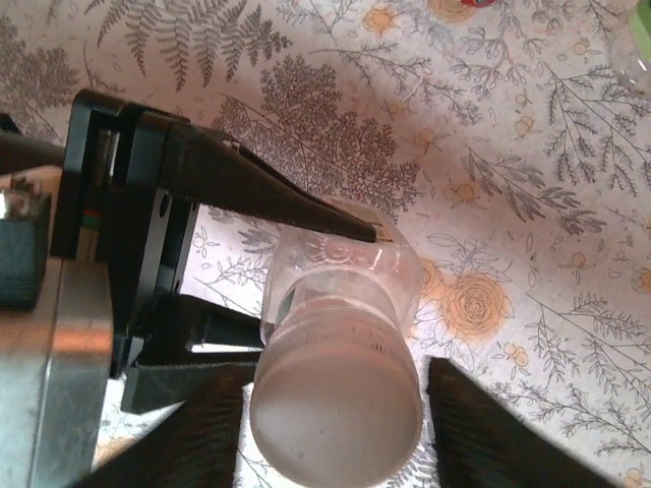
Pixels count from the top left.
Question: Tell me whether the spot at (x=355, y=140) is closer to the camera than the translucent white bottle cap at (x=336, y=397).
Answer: No

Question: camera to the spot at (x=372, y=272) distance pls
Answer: Maybe 13.7 cm.

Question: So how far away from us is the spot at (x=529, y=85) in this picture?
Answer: Its depth is about 27.5 cm.

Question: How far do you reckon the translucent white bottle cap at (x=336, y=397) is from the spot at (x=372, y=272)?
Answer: It comes to 6.1 cm.

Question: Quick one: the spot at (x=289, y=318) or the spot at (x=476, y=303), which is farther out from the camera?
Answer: Probably the spot at (x=476, y=303).

